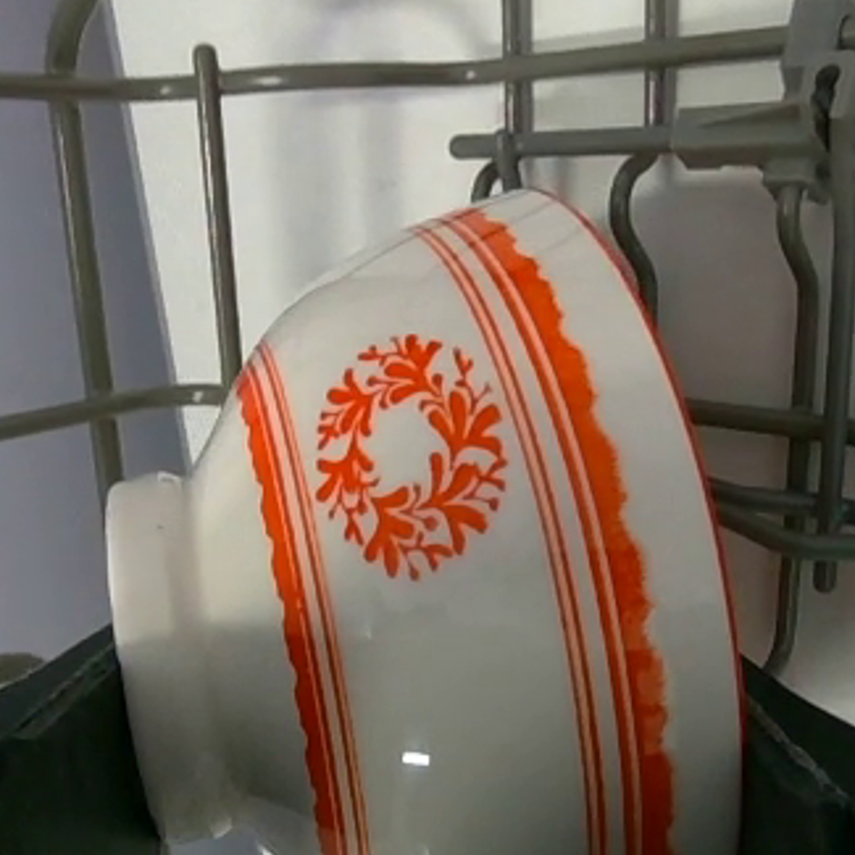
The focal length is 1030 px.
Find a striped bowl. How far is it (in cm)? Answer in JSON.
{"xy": [424, 614], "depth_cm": 9.7}
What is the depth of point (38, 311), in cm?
29.0
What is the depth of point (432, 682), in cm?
9.7
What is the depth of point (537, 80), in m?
0.181
